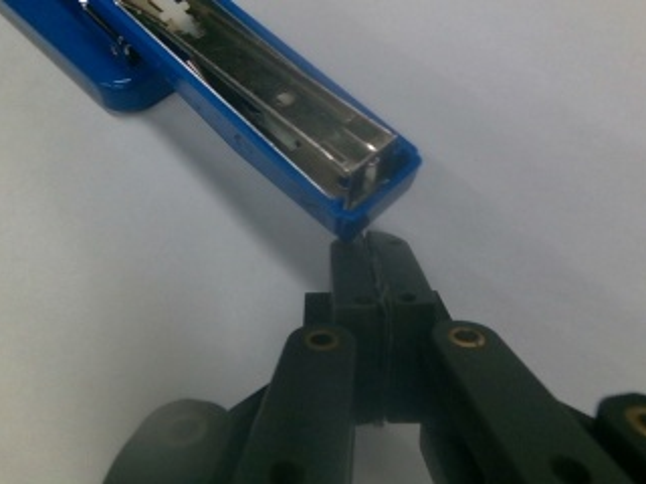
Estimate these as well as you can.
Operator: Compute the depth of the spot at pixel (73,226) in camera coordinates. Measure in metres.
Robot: 0.120
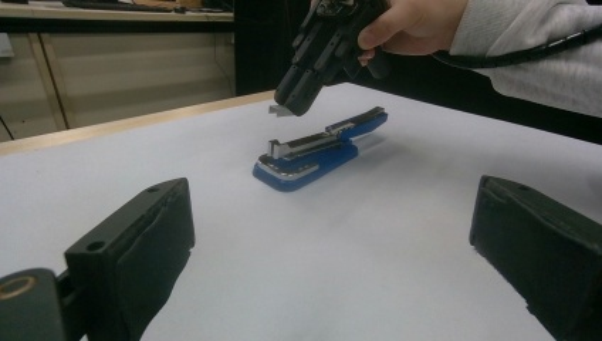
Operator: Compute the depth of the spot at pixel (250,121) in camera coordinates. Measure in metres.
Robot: 0.455
